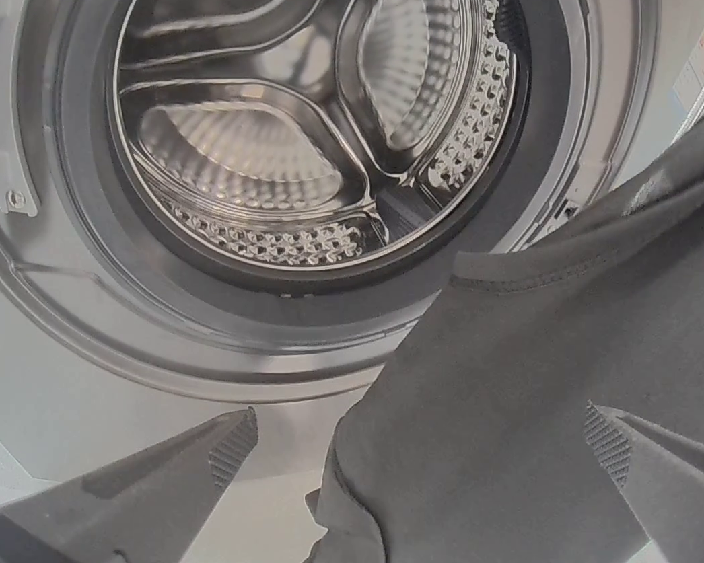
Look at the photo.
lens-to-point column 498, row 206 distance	286 millimetres
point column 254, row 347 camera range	261 millimetres
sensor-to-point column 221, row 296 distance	252 millimetres
